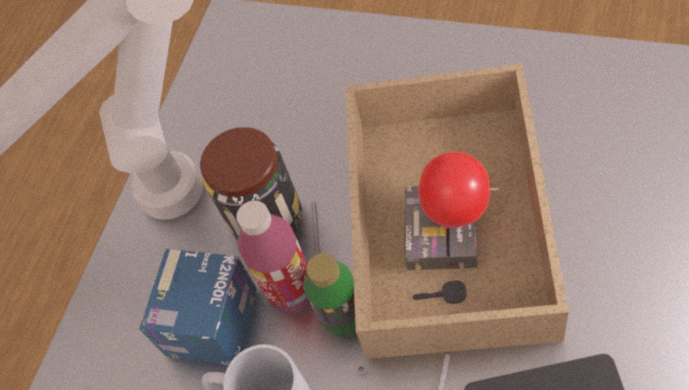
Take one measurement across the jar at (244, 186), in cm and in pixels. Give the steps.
Actual size: about 8.2 cm
Opposite edges: (213, 200), (286, 170)
Size in pixels = sqrt((286 - 213)^2 + (200 - 170)^2) = 79 px
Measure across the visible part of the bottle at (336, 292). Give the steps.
Actual size: about 4.6 cm
Opposite edges: (306, 294), (354, 292)
Size in pixels = sqrt((354 - 306)^2 + (294 - 292)^2) = 48 px
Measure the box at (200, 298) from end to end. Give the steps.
Actual size: about 11.7 cm
Opposite edges: (184, 358), (212, 254)
Size in pixels = sqrt((212 - 184)^2 + (358 - 254)^2) = 108 px
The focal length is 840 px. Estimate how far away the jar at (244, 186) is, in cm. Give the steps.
Distance from the camera = focal length * actual size / size in pixels = 840 * 8.2 / 79 = 87.2 cm
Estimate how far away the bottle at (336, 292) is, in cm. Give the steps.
Distance from the camera = focal length * actual size / size in pixels = 840 * 4.6 / 48 = 80.5 cm
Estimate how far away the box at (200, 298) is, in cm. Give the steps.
Distance from the camera = focal length * actual size / size in pixels = 840 * 11.7 / 108 = 91.0 cm
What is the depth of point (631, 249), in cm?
88.0
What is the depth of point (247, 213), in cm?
78.3
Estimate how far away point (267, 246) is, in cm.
79.8
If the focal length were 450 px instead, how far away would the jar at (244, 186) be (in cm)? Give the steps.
Distance from the camera = focal length * actual size / size in pixels = 450 * 8.2 / 79 = 46.7 cm
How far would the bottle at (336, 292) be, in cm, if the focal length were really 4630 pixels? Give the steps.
Distance from the camera = focal length * actual size / size in pixels = 4630 * 4.6 / 48 = 443.7 cm
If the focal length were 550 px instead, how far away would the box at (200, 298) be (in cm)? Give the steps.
Distance from the camera = focal length * actual size / size in pixels = 550 * 11.7 / 108 = 59.6 cm
